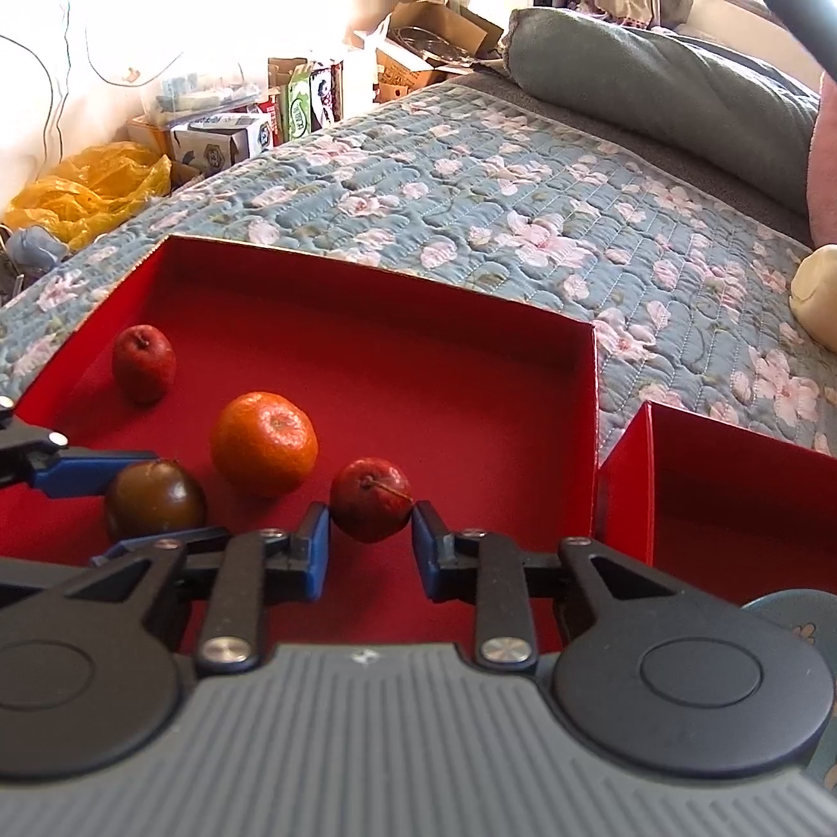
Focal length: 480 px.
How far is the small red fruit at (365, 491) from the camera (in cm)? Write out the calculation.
Actual size ≈ 2.5 cm
Edges: (352, 461), (387, 537)
Apparent size = sqrt((387 - 352)^2 + (537 - 461)^2) = 84 px
Depth = focal length * actual size / apparent size = 480 * 2.5 / 84 = 14.3 cm
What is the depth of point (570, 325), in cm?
21.3
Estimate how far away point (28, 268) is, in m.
0.724
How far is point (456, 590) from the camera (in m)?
0.098
